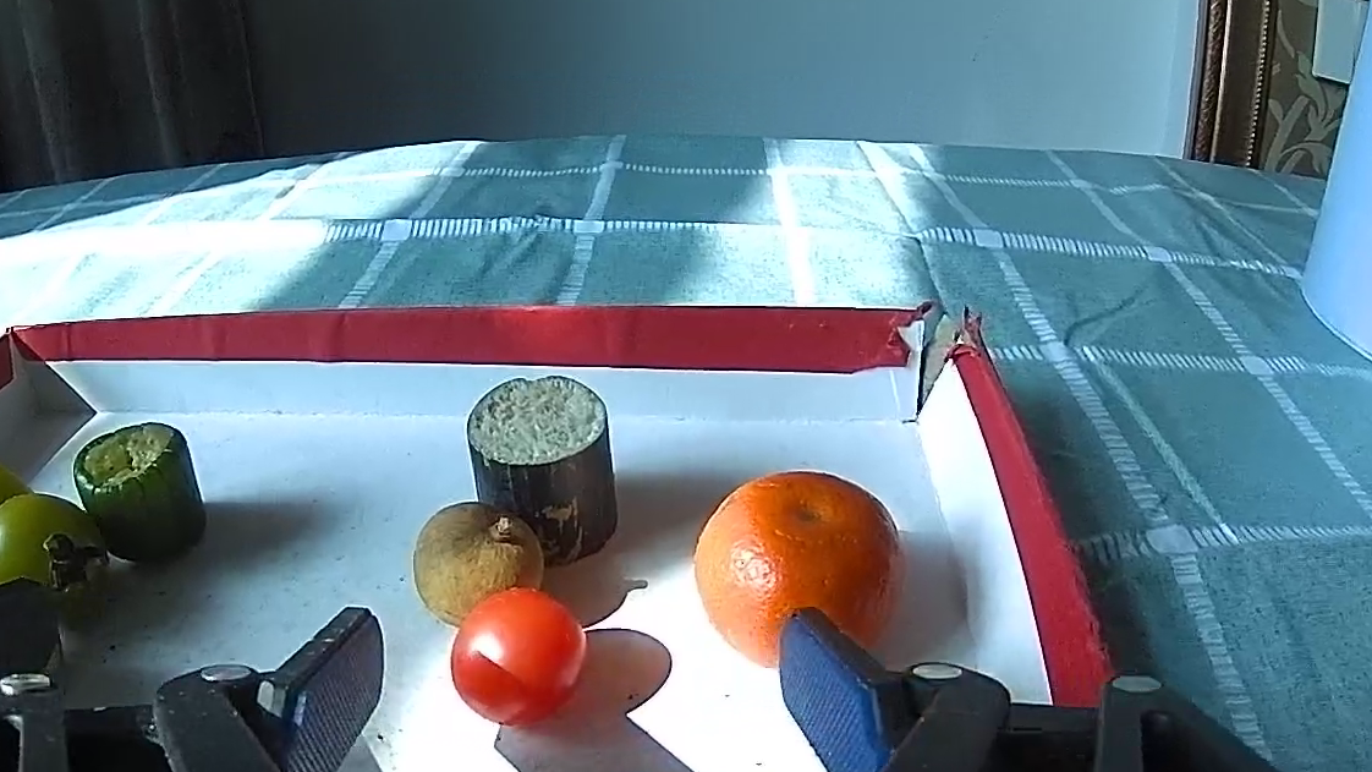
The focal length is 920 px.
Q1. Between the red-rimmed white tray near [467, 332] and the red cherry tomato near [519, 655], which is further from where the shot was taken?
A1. the red-rimmed white tray

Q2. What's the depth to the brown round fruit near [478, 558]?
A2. 191 mm

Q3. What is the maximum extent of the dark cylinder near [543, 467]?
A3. 45 mm

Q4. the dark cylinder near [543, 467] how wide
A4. 32 mm

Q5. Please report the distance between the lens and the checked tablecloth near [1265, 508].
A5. 211 mm

